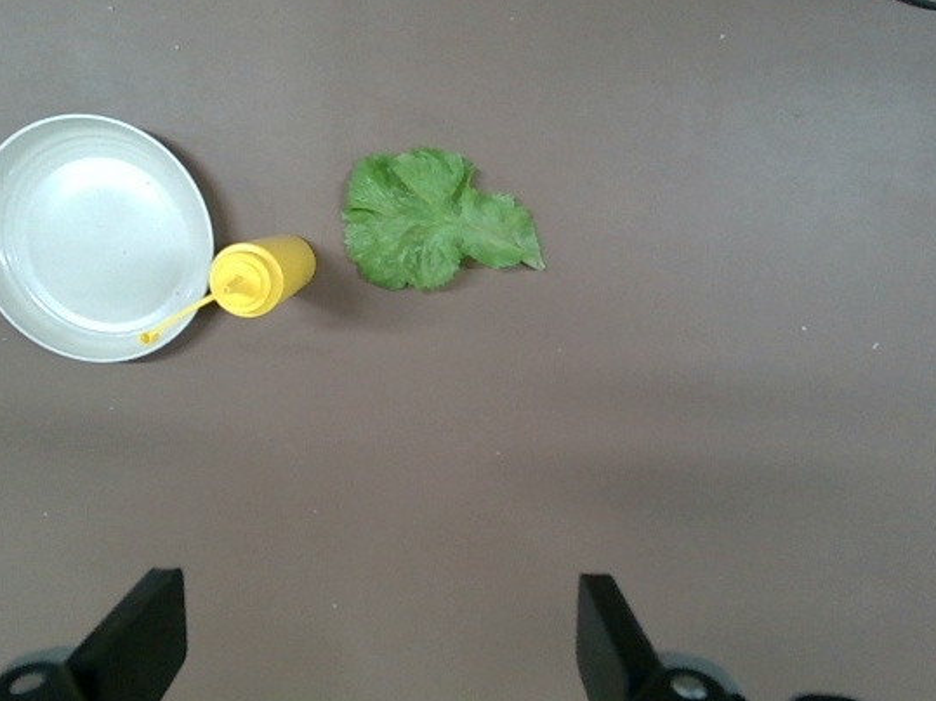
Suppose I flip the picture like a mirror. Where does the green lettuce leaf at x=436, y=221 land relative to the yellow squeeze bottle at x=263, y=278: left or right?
Left
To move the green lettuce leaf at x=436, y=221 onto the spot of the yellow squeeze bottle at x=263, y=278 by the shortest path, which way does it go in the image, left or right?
Left
